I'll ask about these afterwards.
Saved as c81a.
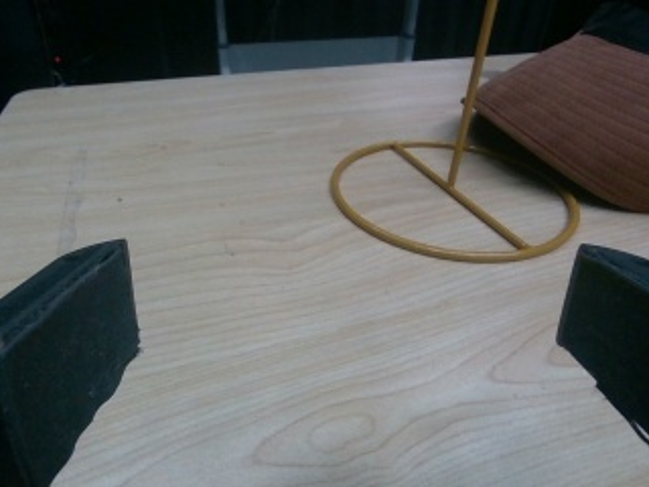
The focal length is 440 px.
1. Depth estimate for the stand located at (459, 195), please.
29.9cm.
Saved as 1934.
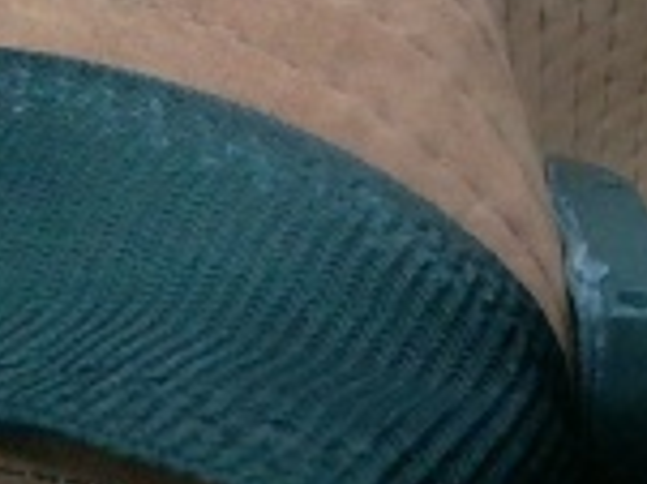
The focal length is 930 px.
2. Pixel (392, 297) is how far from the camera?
7.5cm.
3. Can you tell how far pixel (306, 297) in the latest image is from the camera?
7.4cm.
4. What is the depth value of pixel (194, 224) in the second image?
7.8cm.
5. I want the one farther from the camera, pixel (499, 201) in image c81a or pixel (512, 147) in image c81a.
Pixel (512, 147) in image c81a.
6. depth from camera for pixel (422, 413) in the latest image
7.0cm.
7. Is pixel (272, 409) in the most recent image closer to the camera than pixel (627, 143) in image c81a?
Yes.
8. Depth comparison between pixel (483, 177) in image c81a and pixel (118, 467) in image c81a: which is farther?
Pixel (483, 177) in image c81a.
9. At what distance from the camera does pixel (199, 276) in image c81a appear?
22.4cm.
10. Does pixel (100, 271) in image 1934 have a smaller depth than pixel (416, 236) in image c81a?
Yes.
